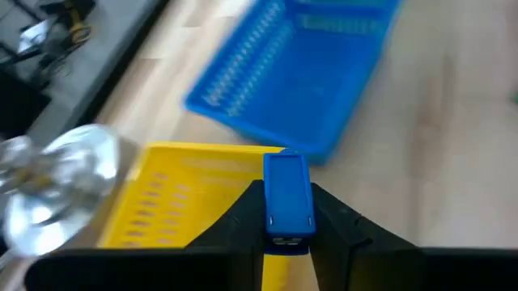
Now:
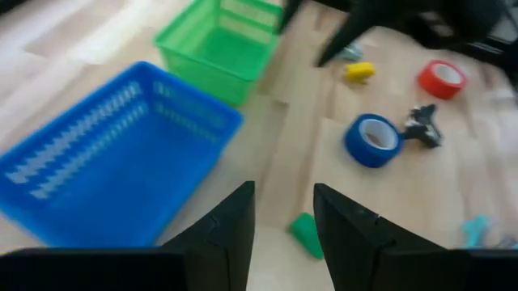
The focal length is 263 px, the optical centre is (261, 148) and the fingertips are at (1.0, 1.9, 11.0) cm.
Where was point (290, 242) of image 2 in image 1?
out of view
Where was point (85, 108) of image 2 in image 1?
[237, 37]
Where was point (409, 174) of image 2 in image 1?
out of view
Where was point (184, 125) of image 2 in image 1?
[335, 30]
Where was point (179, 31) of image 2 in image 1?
out of view
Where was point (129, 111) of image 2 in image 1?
[276, 33]
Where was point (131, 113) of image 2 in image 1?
[279, 34]
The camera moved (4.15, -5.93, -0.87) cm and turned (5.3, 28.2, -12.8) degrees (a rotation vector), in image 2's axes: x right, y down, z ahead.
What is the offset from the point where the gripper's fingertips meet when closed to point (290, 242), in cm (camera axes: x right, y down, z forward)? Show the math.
Same point in image 1: out of view, so can't triangulate
Estimated depth ≈ 23.4 cm
Right of the camera = (x − centre x) × depth ÷ focal length = (290 − 261) × 23.4 ÷ 263 = 2.6 cm
Down from the camera = (y − centre y) × depth ÷ focal length = (242 − 148) × 23.4 ÷ 263 = 8.4 cm
Offset = (right, down, depth) − fingertips = (2.6, 8.4, 23.4) − (1.0, 1.9, 11.0) = (1.6, 6.5, 12.4) cm
Between the fingers? no
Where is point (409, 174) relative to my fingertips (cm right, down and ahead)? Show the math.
Same point in image 1: out of view, so can't triangulate
Estimated depth ≈ 30.4 cm
Right of the camera ≈ 17.4 cm
Down from the camera ≈ 3.1 cm
Offset = (right, down, depth) − fingertips = (17.4, 3.1, 30.4) − (1.0, 1.9, 11.0) = (16.4, 1.2, 19.4) cm
Between the fingers? no
